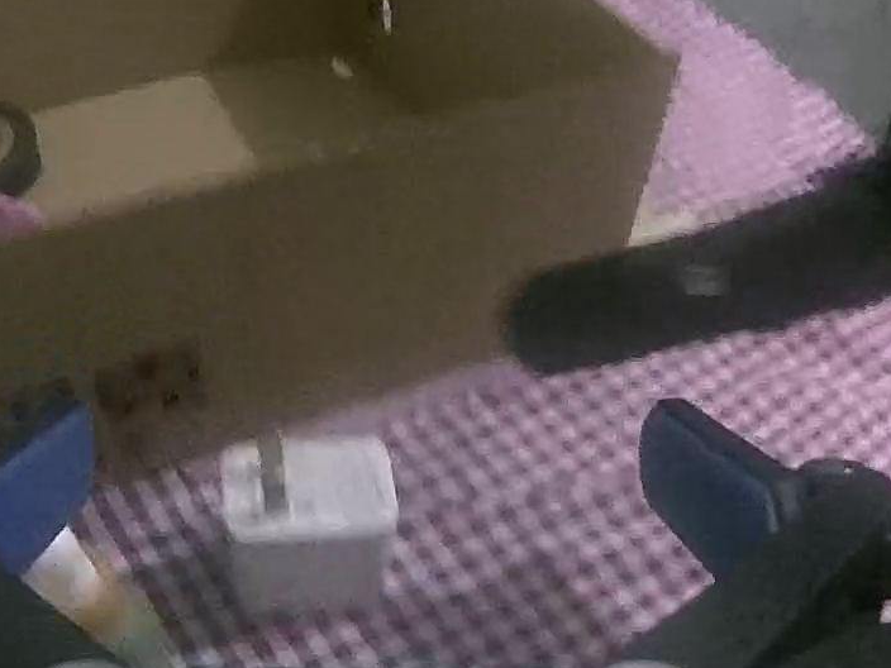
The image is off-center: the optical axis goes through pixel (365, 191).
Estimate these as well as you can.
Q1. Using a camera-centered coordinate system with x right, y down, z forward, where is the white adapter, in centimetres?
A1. (-1.3, 8.5, 23.8)

